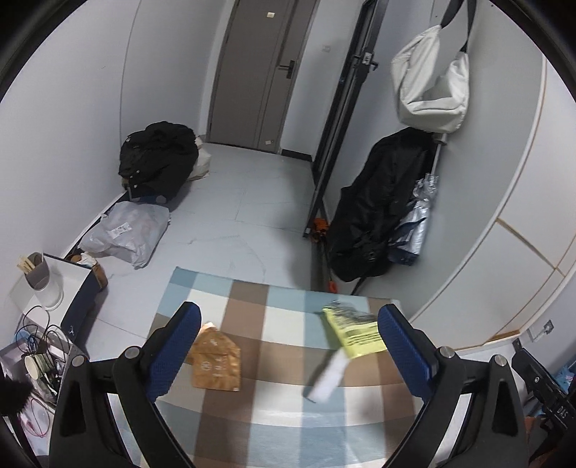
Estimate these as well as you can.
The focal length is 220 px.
Operator: In this image, is point (250,142) over 100 centimeters away from the camera?
A: Yes
B: No
Robot: A
Operator: If you measured straight from point (261,271) to point (288,434) with a ruler, what would you get?
A: 172 centimeters
B: 19 centimeters
C: 39 centimeters
D: 82 centimeters
Robot: D
Operator: Is point (288,434) farther from the camera than point (261,271)?
A: Yes
B: No
Robot: B
Operator: What's the distance from my viewpoint to point (229,388)?
A: 24 centimeters
B: 12 centimeters
Robot: A
Operator: please estimate depth for point (452,215)
A: 58 centimeters
B: 26 centimeters
C: 39 centimeters
Robot: C
